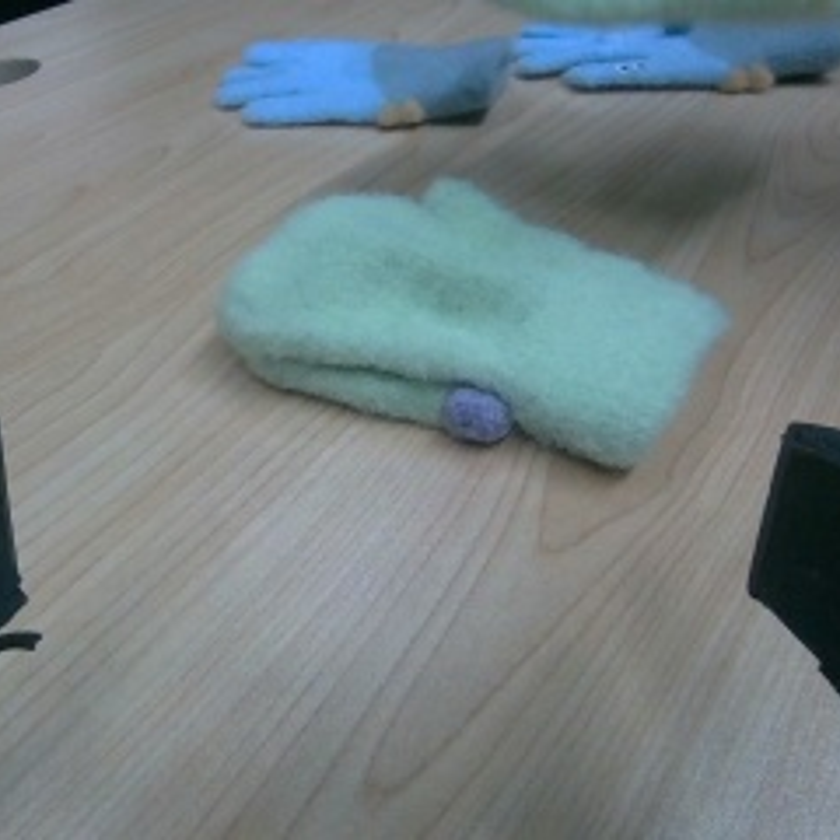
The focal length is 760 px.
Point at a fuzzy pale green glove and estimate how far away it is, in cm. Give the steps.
Pixel: (400, 302)
Endpoints: (253, 252), (691, 375)
Span in the image = sqrt((691 - 253)^2 + (375 - 252)^2) = 455 px
Actual span ≈ 10.8 cm
Depth = focal length * actual span / span in the image = 760 * 10.8 / 455 = 18.0 cm
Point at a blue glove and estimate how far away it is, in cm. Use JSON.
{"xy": [302, 82], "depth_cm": 33.7}
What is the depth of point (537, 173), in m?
0.273
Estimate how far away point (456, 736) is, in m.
0.126
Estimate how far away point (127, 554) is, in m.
0.160
